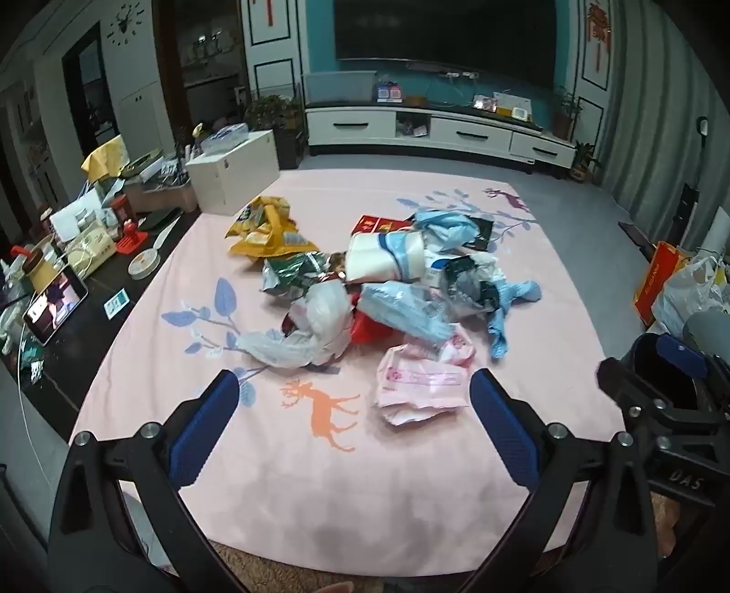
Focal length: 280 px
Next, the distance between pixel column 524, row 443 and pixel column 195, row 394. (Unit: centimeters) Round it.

My estimate is 30 cm.

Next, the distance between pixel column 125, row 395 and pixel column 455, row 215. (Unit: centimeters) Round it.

My estimate is 49 cm.

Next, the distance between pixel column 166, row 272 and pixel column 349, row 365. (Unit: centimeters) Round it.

My estimate is 34 cm.

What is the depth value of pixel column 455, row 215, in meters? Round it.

Estimated at 0.35 m.

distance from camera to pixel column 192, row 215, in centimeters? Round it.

That's 52 cm.

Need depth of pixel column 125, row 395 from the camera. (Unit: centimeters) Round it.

Somewhere near 24 cm.

